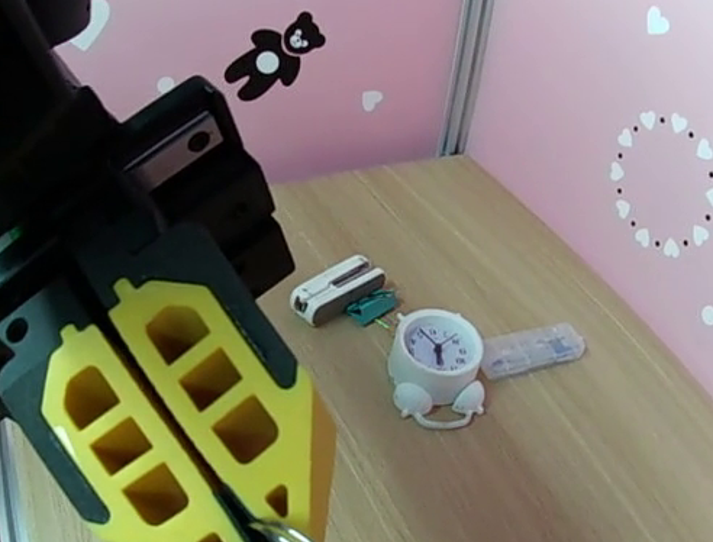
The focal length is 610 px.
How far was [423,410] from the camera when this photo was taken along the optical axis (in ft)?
1.777

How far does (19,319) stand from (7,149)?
2.01 inches

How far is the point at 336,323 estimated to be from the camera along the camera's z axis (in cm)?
62.5

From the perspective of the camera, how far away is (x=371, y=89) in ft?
2.925

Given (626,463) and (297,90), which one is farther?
(297,90)

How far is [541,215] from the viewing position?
0.856 m

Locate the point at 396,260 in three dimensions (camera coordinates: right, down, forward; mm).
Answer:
(47, -13, 718)

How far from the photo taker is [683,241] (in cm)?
63.4

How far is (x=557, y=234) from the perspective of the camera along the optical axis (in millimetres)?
812

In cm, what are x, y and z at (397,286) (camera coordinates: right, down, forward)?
(4.6, 1.7, 68.2)

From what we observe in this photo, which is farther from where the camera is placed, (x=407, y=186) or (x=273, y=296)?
(x=407, y=186)

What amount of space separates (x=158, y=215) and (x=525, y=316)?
594 millimetres

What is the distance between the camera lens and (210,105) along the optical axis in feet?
0.467

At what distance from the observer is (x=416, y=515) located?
46.4 centimetres

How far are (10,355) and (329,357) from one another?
1.535 feet

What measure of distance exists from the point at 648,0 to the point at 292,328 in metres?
0.568

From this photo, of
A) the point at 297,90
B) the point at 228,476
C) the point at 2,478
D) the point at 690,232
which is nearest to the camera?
the point at 228,476
